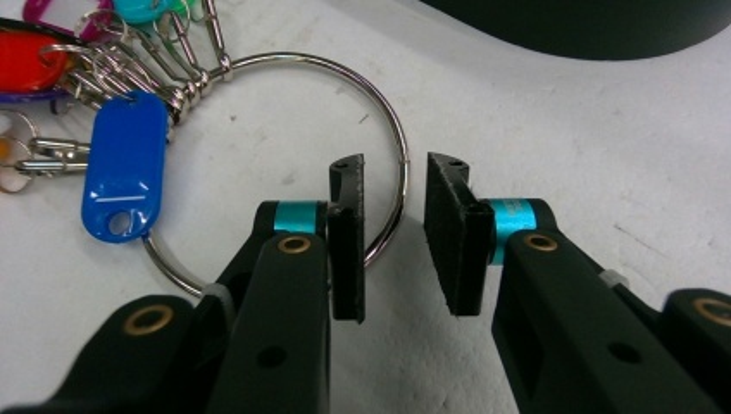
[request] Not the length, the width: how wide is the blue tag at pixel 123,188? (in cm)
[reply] Width-wise, the blue tag at pixel 123,188 comes in at 2.1 centimeters.
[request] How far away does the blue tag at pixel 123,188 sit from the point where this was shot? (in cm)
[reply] The range from the camera to the blue tag at pixel 123,188 is 10.4 centimeters.
